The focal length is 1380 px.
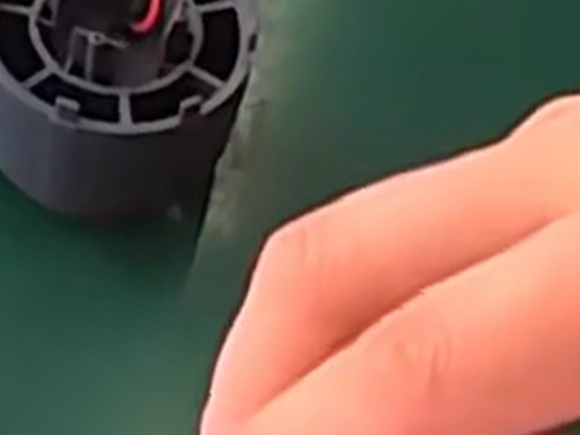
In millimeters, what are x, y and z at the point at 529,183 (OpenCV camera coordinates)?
(29, -4, 181)

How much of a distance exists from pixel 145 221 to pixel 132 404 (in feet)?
0.117

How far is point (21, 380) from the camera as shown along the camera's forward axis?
10.04 inches

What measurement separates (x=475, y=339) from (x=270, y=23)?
0.157m

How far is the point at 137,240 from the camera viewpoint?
0.273 meters

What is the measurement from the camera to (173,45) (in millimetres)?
258

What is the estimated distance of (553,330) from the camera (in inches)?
6.71

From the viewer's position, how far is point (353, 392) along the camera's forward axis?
0.571ft

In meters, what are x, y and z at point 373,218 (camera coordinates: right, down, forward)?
(0.011, 0.000, 0.185)

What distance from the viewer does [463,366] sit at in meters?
0.171

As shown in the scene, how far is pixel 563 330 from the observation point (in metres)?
0.170

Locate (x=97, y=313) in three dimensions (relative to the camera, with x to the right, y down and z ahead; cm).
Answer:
(-3.7, 1.9, 26.5)

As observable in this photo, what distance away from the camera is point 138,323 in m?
0.266

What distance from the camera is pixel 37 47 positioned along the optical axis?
0.255 m
